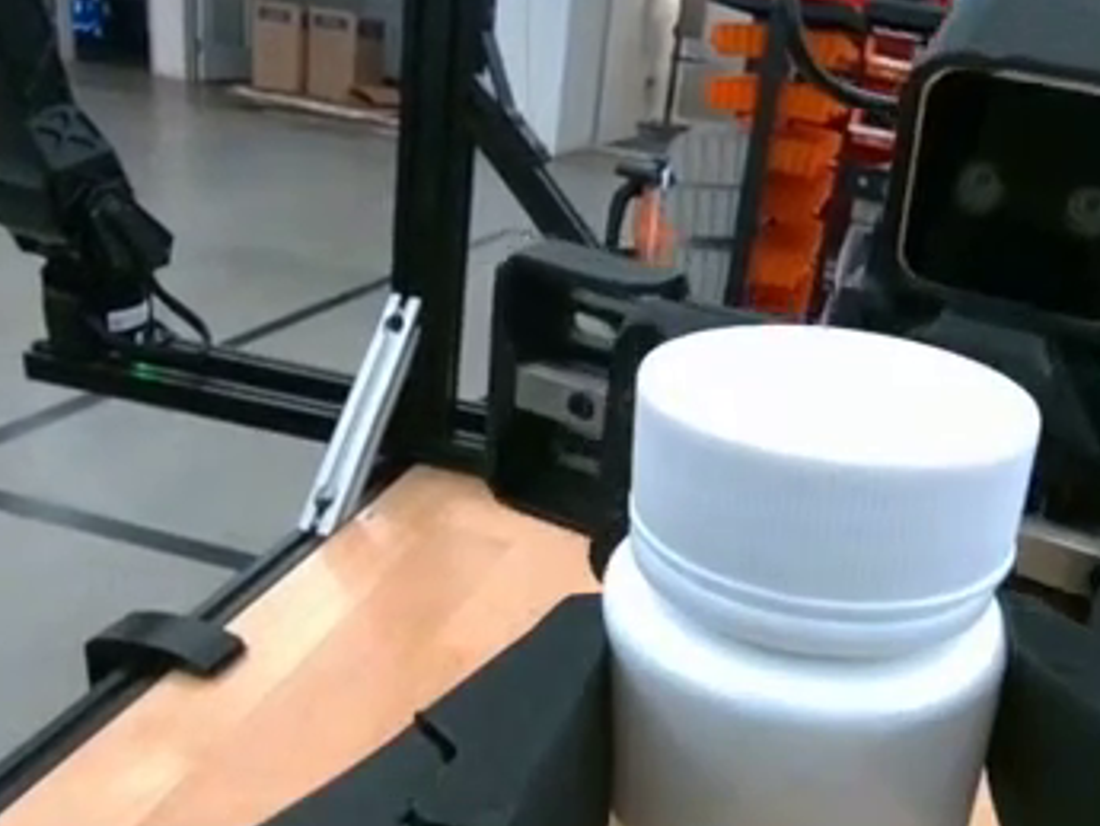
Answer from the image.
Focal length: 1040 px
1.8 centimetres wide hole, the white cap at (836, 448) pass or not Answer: no
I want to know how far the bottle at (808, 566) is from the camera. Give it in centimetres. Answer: That's 8.0 centimetres.
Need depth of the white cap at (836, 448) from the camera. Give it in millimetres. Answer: Depth: 78 millimetres.
